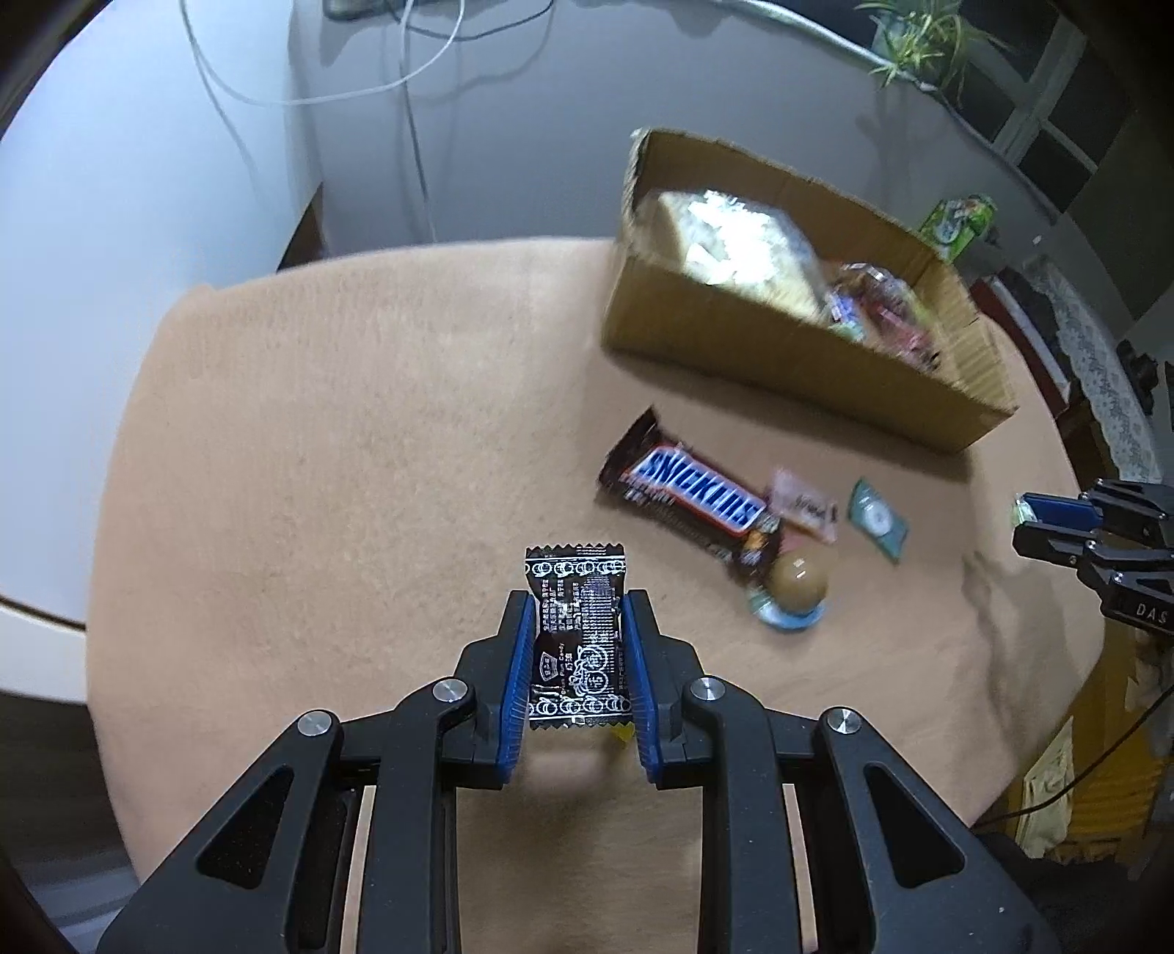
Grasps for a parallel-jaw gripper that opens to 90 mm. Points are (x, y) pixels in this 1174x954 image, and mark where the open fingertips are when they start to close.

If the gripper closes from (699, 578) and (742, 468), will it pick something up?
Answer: Yes

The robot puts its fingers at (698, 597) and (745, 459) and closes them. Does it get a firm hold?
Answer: Yes

